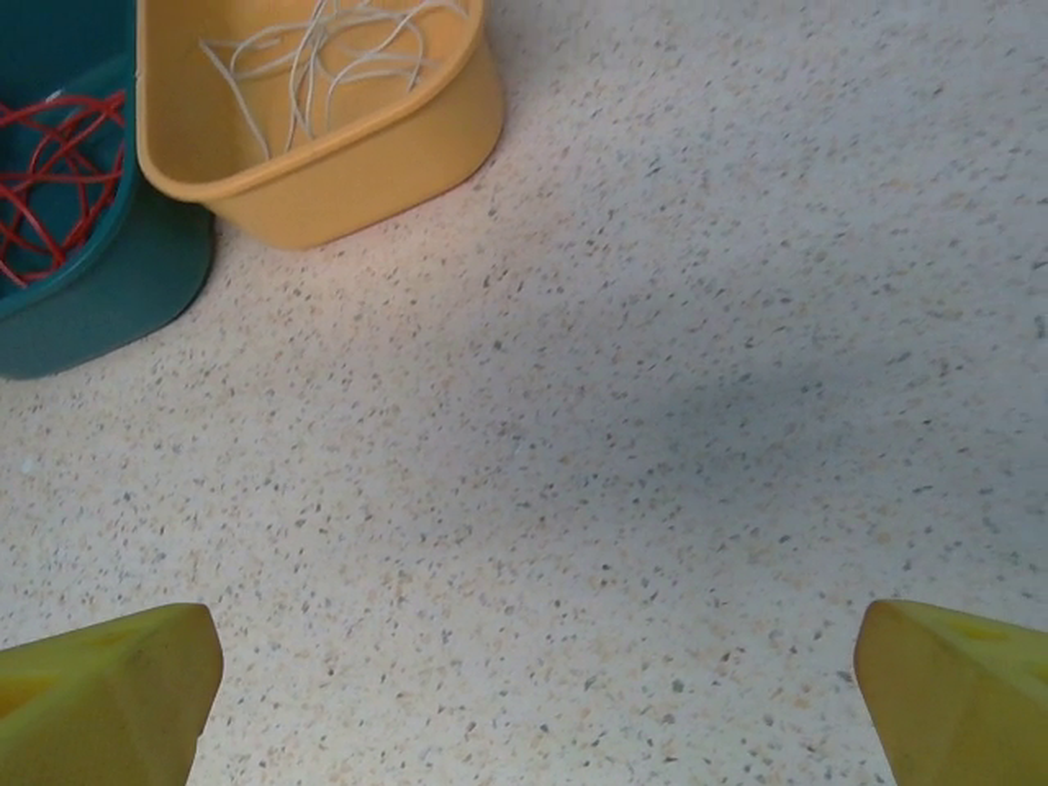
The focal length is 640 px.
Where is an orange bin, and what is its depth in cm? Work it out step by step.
Location: (398, 146)
Endpoints: (138, 124), (501, 124)
Size in pixels = 501 − 138 = 363 px
True size ≈ 16.0 cm
Depth = focal length × true size / size in pixels = 640 × 16.0 / 363 = 28.2 cm
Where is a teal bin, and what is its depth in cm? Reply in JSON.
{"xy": [143, 262], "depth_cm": 28.5}
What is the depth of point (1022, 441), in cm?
20.1
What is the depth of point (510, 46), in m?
0.326
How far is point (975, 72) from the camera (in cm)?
24.9
